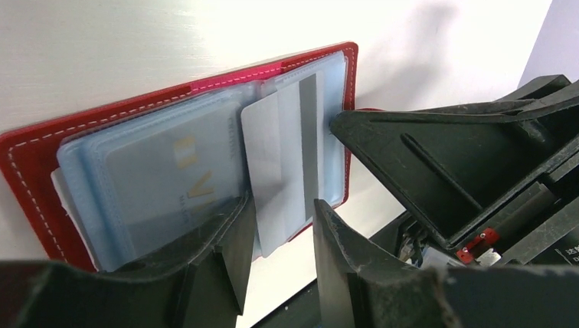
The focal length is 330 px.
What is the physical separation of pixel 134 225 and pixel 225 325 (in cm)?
4.7

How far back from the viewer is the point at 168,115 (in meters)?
0.111

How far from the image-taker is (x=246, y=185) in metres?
0.147

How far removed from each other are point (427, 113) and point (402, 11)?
3.29 inches

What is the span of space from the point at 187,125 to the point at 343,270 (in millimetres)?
75

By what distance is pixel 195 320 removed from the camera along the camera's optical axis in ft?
0.224

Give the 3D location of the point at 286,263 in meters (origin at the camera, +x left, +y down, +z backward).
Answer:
(0.002, 0.064, -0.213)

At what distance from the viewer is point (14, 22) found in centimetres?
7.8

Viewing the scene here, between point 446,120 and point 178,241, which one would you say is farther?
point 446,120

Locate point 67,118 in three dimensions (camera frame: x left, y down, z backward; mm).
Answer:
(62, -13, -93)

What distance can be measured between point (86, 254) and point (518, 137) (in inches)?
7.00

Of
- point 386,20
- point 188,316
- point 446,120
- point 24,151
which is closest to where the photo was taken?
point 188,316

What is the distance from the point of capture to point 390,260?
0.261ft

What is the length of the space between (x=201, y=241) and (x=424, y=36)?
0.217 m

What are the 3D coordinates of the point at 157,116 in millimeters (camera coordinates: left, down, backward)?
(43, -15, -109)

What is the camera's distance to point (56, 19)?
83mm

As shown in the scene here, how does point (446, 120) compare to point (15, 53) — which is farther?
point (446, 120)

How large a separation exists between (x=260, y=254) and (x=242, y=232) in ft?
0.203

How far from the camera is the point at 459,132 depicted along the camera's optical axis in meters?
0.151

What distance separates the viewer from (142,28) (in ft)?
0.324

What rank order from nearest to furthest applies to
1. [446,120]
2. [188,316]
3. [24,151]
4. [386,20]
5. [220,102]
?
[188,316], [24,151], [220,102], [446,120], [386,20]

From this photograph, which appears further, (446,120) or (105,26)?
(446,120)

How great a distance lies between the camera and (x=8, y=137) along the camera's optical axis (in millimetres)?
84
